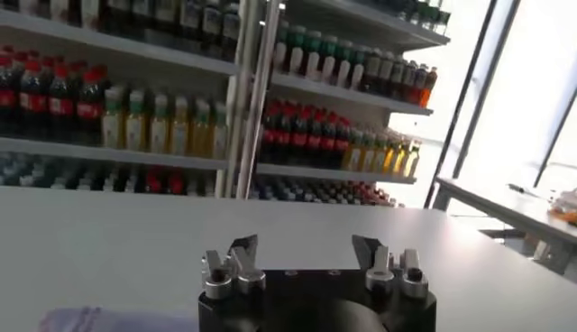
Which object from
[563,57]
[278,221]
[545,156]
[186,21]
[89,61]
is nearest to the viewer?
[278,221]

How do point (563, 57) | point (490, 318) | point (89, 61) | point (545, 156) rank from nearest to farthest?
point (490, 318) < point (89, 61) < point (563, 57) < point (545, 156)

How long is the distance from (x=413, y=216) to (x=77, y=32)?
1.102 meters

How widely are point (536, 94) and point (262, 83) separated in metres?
2.682

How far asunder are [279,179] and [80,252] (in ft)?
3.722

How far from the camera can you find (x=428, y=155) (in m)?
2.247

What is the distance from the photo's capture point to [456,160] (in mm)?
2447

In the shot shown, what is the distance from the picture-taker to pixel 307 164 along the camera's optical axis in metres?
1.306

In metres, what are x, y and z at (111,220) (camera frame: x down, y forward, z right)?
(0.077, 0.457, -0.274)

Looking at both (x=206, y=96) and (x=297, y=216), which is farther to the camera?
(x=206, y=96)

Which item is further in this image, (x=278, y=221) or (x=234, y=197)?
(x=234, y=197)

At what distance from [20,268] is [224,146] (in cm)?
82.9

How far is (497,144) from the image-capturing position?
8.380ft

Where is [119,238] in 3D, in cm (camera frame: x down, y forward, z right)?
(9.6, 42.1, -24.1)

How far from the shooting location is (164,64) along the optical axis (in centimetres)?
126.3

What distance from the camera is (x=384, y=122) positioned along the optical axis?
1810mm

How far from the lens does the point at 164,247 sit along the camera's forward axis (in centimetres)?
42.4

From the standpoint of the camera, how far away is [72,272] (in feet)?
1.123

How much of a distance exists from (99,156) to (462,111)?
2411 millimetres

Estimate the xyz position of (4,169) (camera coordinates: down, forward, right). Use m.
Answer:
(-0.006, 0.986, -0.949)

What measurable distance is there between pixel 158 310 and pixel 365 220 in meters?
0.485

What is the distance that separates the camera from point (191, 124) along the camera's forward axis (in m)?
1.098

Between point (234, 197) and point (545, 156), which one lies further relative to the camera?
point (545, 156)
